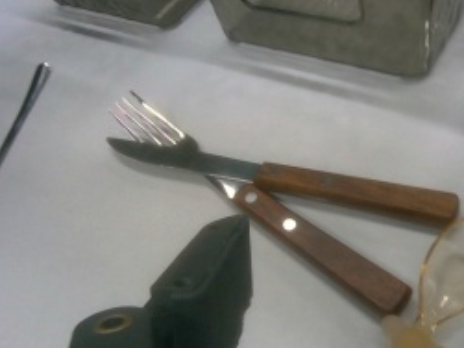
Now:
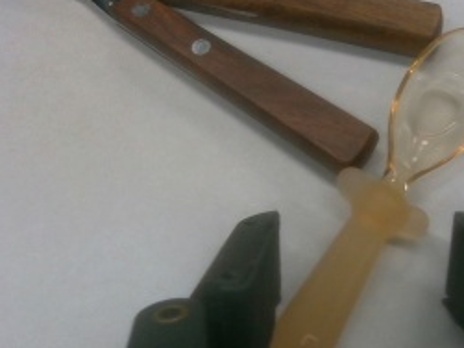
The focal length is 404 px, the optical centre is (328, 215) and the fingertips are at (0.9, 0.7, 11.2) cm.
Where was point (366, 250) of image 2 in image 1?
out of view
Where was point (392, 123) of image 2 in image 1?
[422, 281]
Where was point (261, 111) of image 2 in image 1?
[329, 272]
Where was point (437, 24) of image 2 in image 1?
[454, 208]
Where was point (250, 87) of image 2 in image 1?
[322, 254]
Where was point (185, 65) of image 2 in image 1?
[278, 236]
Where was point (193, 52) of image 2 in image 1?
[284, 228]
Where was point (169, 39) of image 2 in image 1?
[269, 219]
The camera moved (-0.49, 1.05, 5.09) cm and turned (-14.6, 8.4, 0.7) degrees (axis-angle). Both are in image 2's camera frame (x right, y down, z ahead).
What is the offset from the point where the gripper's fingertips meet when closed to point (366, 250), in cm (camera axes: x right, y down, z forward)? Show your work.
Match in image 1: out of view, so can't triangulate
Estimated depth ≈ 10.7 cm
Right of the camera = (x - centre x) * depth / focal length = (366 - 328) * 10.7 / 404 = 1.0 cm
Down from the camera = (y - centre y) * depth / focal length = (250 - 215) * 10.7 / 404 = 0.9 cm
From the fingertips = (right, down, depth) - fingertips = (1.0, 0.9, 10.7) - (0.9, 0.7, 11.2) = (0.1, 0.2, -0.5) cm
Between the fingers? yes
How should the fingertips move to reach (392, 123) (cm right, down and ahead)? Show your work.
Match in image 1: (422, 281)
Lens distortion: small
Without the rotation = (422, 281) rotated by (14.6, -8.4, -0.7) degrees = (361, 176)
Disparity in y = 176 - 123 = 53 px
Pixels from centre = 176 - 215 = -39 px
Depth = (focal length * move down - pixels from centre * move ahead) / disparity = (404 * 1.05 - (-39) * 5.09) / 53 = (424.2 - (-198.51)) / 53 = 622.71 / 53 = 11.7 cm
Right of the camera = (x - centre x) * depth / focal length = (392 - 328) * 11.7 / 404 = 1.9 cm
Down from the camera = (y - centre y) * depth / focal length = (123 - 215) * 11.7 / 404 = -2.7 cm
From the fingertips = (right, down, depth) - fingertips = (1.9, -2.7, 11.7) - (0.9, 0.7, 11.2) = (1.0, -3.4, 0.5) cm
Between the fingers? no
